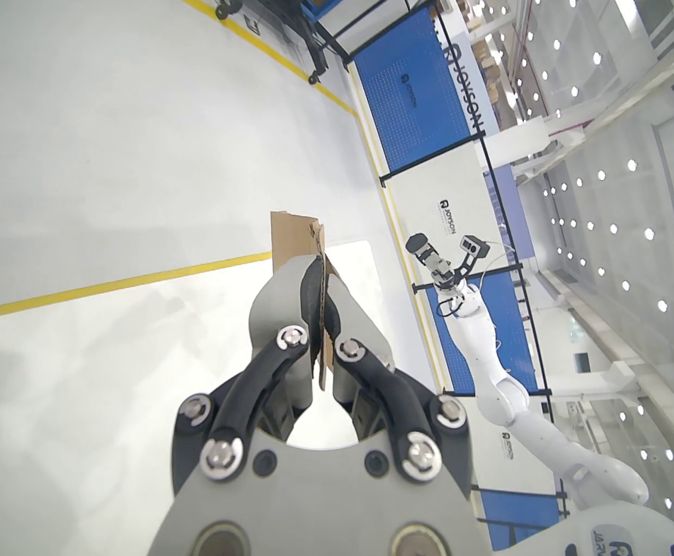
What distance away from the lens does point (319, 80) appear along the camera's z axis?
239.0cm

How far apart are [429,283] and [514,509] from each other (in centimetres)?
277.5

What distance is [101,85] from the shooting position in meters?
0.818

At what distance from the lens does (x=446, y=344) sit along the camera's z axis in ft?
11.248

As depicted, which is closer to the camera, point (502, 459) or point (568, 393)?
point (502, 459)

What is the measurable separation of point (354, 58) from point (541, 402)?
15.255 feet

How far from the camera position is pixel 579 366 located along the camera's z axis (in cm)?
476.8

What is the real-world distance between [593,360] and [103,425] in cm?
678.9

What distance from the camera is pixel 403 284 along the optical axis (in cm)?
313.2

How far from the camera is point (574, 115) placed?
12.685 ft

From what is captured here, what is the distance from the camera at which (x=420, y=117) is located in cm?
294.5

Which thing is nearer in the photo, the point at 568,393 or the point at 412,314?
the point at 412,314

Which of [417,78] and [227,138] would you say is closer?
[227,138]

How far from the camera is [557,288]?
554.1 cm

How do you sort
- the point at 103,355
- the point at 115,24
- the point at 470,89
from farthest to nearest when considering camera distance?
the point at 470,89 → the point at 115,24 → the point at 103,355

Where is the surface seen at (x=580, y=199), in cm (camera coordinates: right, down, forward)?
(489.0, -158.0, 517.2)

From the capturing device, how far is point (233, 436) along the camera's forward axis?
0.060m

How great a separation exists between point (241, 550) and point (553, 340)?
6.595 metres

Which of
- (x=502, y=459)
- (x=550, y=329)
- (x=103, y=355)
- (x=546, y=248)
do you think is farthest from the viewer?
(x=546, y=248)

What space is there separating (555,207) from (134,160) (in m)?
7.450

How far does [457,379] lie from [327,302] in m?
3.856

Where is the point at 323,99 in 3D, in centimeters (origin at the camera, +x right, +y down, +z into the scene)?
(-12.5, -166.3, 239.0)

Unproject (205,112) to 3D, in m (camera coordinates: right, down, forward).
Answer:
(-0.632, -0.801, 1.204)
